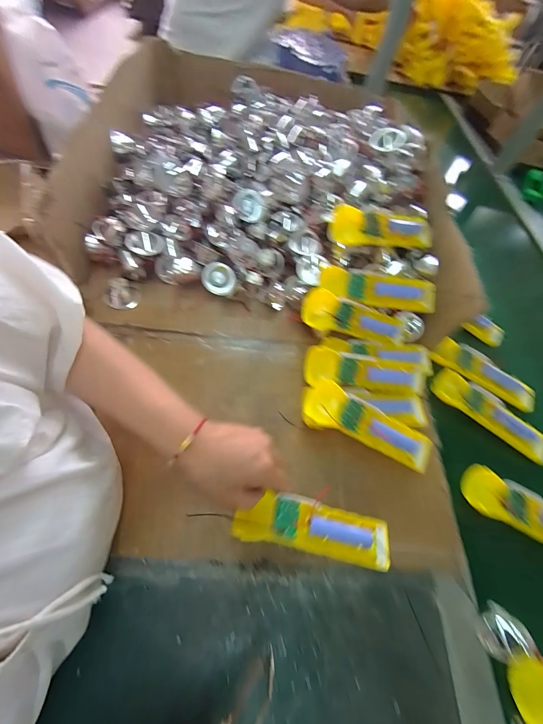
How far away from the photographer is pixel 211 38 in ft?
2.491

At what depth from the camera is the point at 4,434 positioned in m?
0.163

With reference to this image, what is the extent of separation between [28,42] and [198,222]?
3.852ft

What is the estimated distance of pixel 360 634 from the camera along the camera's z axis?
0.915 ft

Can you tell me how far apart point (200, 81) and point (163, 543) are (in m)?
0.793

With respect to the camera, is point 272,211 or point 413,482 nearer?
point 413,482

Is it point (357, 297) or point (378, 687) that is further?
point (357, 297)

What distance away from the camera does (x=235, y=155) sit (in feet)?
1.558

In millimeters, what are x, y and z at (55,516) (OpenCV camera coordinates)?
(-151, 108, 198)

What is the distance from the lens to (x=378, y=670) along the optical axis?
26.3 cm

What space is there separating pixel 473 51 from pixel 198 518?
1380 mm

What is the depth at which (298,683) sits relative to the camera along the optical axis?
25.2 centimetres

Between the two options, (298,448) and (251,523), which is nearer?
(251,523)

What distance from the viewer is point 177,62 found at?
535mm

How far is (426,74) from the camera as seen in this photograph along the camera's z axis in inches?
36.01

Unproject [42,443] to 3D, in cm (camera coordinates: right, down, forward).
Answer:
(-16.9, 6.0, 20.9)

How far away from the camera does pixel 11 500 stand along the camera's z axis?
0.174m

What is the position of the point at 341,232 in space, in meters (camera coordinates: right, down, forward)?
(0.096, -0.179, 0.391)

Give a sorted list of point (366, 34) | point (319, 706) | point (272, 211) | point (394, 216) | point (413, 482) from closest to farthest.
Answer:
point (319, 706), point (413, 482), point (394, 216), point (272, 211), point (366, 34)

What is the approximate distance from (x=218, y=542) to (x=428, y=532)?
0.745 ft

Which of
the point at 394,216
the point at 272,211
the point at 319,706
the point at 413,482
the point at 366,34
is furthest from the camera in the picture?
the point at 366,34

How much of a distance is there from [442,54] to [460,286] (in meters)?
1.035

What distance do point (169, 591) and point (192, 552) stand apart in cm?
3.6
